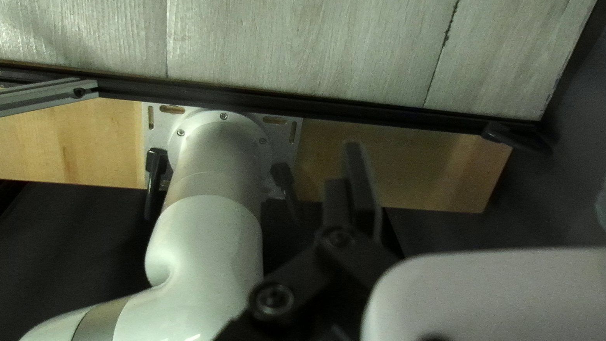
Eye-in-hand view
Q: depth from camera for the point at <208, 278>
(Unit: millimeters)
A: 289mm
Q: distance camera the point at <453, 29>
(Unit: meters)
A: 0.470m
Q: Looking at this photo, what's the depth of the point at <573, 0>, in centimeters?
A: 46.4cm
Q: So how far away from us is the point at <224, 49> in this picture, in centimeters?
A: 46.1cm
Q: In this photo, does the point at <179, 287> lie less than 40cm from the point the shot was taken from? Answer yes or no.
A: Yes
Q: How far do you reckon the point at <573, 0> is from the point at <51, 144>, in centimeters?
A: 63.1cm
